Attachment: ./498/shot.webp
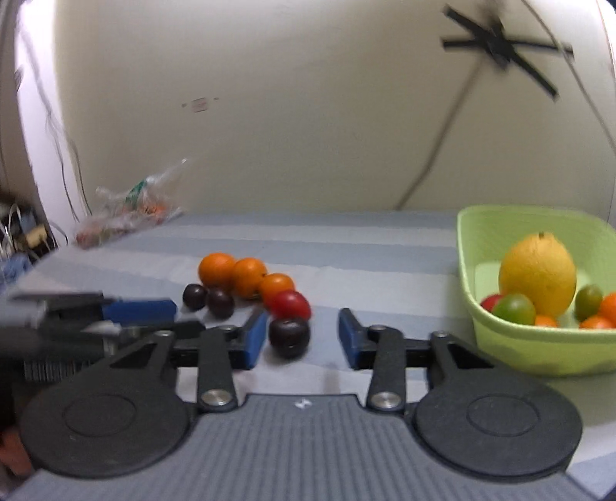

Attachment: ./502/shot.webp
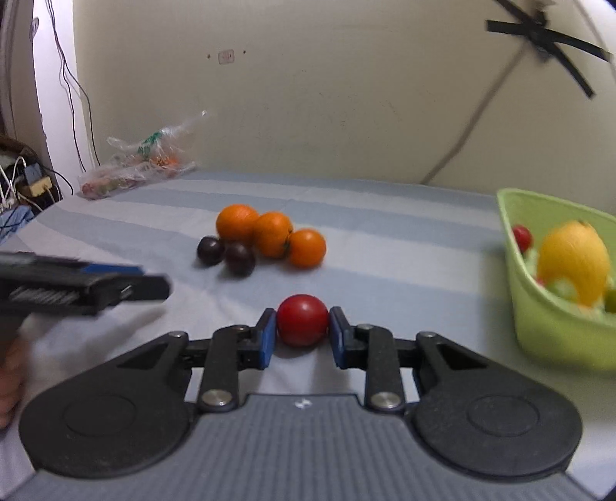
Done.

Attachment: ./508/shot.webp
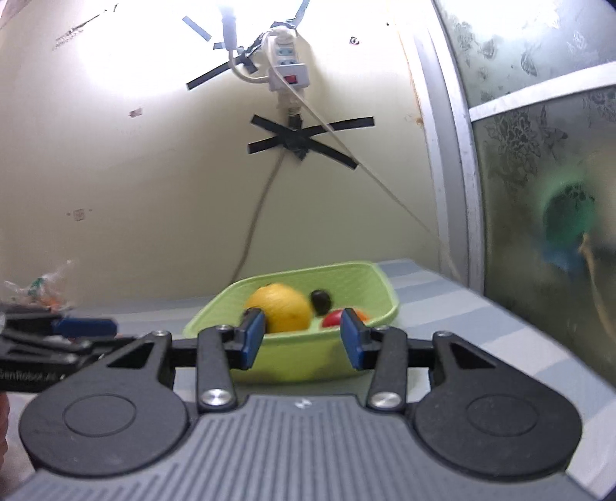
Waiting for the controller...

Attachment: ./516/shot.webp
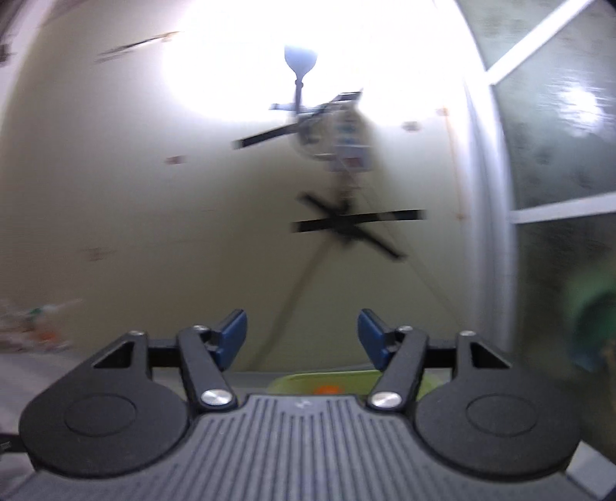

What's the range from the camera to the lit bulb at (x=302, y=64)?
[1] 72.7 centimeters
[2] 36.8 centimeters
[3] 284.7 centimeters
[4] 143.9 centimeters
2
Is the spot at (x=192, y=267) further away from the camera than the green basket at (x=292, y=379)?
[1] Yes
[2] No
1
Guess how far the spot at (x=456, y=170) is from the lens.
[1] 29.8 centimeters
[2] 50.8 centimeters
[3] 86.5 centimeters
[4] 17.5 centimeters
2
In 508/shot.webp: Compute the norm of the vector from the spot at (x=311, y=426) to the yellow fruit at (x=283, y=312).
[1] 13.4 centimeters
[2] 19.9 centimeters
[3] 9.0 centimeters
2
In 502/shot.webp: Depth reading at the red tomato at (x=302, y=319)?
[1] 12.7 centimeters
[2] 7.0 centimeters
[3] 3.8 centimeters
1
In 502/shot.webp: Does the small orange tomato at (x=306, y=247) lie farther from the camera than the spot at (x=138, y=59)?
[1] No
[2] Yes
1
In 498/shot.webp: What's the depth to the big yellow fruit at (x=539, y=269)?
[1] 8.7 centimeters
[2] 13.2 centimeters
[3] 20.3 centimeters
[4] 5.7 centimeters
2
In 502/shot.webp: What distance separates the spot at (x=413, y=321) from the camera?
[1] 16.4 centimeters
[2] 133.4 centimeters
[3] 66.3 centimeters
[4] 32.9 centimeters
1
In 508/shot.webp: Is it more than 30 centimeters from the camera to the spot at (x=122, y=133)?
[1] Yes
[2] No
1
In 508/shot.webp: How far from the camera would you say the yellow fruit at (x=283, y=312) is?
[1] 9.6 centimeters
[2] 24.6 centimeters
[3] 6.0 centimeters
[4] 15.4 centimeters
2
